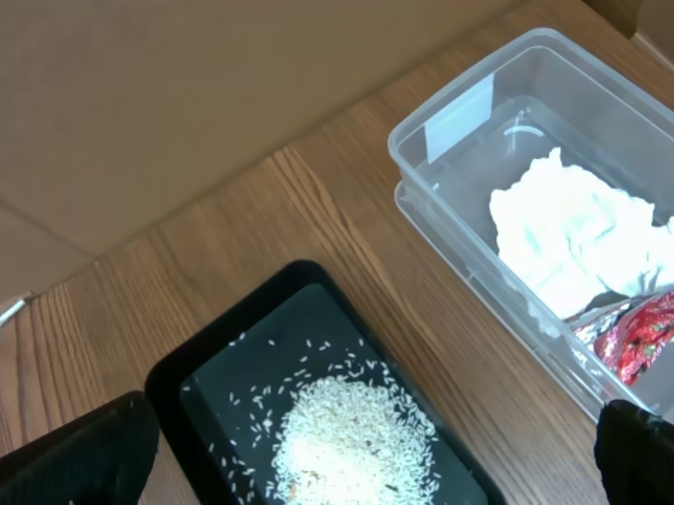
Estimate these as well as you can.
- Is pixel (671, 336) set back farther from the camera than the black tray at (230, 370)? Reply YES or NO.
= NO
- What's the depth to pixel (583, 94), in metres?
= 0.394
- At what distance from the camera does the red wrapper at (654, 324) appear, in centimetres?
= 34.1
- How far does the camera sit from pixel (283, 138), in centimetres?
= 51.0
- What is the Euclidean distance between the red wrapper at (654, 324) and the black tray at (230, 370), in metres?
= 0.364
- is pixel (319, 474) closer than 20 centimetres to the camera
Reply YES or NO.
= NO
